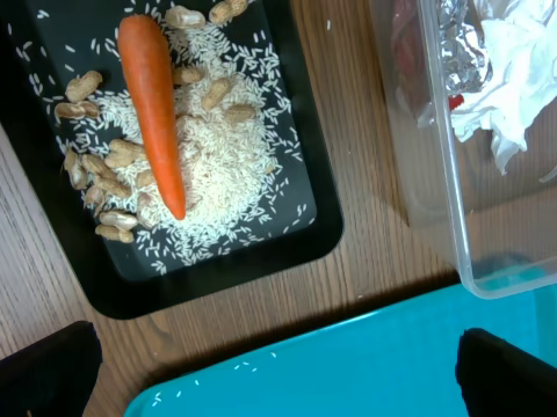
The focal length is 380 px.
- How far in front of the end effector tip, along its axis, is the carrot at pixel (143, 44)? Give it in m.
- Roughly 0.178m
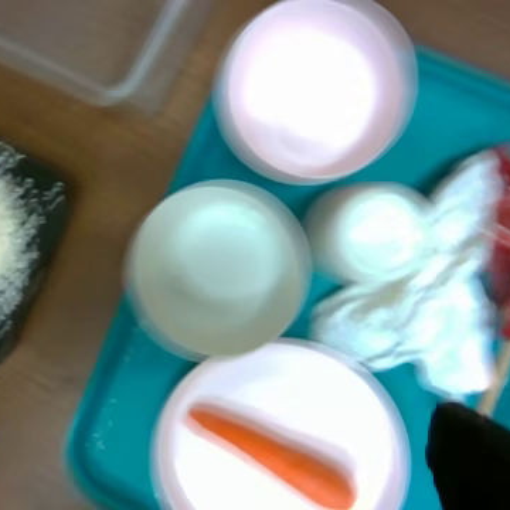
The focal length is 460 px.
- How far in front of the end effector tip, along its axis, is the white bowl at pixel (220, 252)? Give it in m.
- Roughly 0.248m
